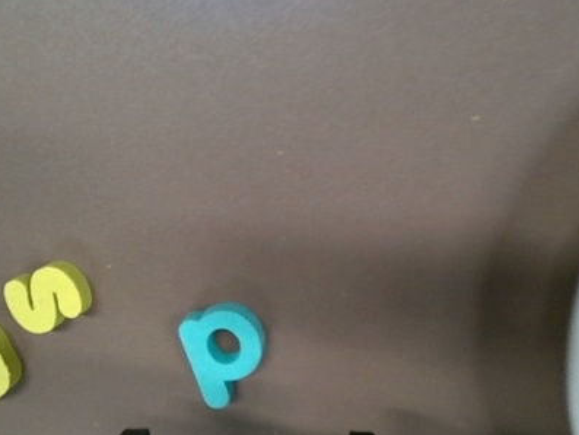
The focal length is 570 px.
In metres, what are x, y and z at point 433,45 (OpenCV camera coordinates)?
(0.041, -0.049, 0.165)

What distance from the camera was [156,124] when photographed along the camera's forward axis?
0.573 feet

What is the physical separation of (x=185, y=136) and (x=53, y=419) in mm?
111

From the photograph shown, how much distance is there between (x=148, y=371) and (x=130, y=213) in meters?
0.05

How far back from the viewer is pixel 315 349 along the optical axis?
182 millimetres

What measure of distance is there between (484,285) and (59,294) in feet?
0.44

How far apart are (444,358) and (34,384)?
0.14 meters

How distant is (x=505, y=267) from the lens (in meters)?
0.17

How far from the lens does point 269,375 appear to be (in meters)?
0.18

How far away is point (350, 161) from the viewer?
17.2 centimetres

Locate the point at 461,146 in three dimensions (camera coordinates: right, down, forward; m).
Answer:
(0.051, -0.021, 0.168)

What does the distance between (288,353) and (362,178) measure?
0.203ft

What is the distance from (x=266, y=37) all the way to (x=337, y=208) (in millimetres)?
54

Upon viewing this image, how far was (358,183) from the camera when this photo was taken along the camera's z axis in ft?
0.57

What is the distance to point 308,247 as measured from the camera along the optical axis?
0.581ft

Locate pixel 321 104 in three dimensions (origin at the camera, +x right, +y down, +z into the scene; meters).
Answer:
(0.010, -0.033, 0.170)

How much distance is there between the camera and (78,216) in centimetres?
18.1

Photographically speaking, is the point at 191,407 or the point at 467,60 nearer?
the point at 467,60

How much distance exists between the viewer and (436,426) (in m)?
0.18
